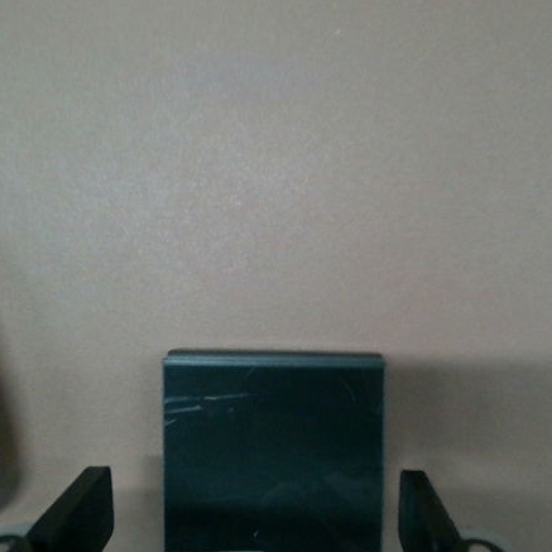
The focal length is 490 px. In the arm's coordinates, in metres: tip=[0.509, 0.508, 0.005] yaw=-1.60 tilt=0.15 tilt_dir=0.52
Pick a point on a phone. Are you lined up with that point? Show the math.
Phone: at (273, 473)
Spot straight below the gripper: (260, 481)
Error right in the image: about 0.005 m
Error up in the image: about 0.003 m
Image right, in the arm's axes = (cos(yaw), sin(yaw)) = (cos(-1.60), sin(-1.60)) = (-0.029, -1.000)
Image up, in the arm's axes = (-sin(yaw), cos(yaw)) = (1.000, -0.029)
Move = error right * image right + error up * image up = 0.005 * (-0.029, -1.000) + 0.003 * (1.000, -0.029) = (0.003, -0.005) m
New position = tip + move = (0.509, 0.508) + (0.003, -0.005) = (0.512, 0.503) m
Length of the move = sqrt(0.003^2 + (-0.005)^2) = 0.006 m
Lined up (within 0.02 m)? 0.006 < 0.02, so yes
